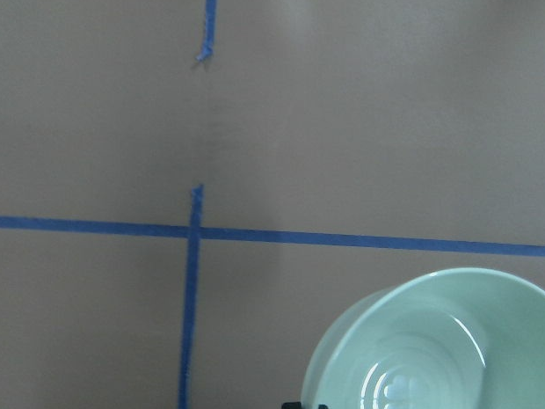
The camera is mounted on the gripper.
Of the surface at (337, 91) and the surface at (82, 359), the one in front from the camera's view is the surface at (82, 359).
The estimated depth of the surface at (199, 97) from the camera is 362mm.
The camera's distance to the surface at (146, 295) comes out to 330mm.
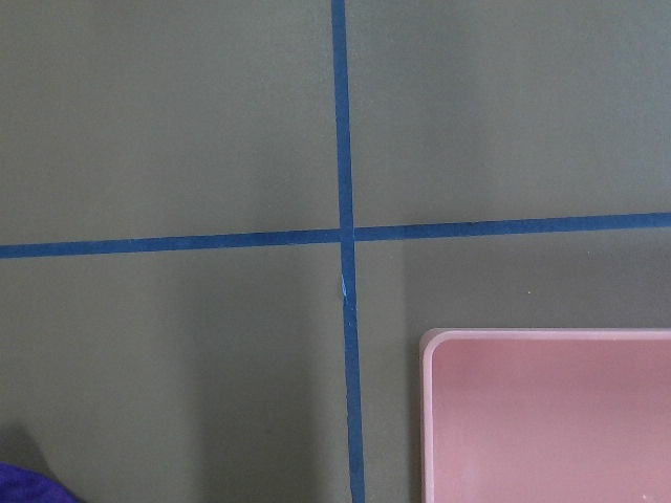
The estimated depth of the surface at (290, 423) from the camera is 350mm.
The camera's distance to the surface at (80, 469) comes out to 359mm.
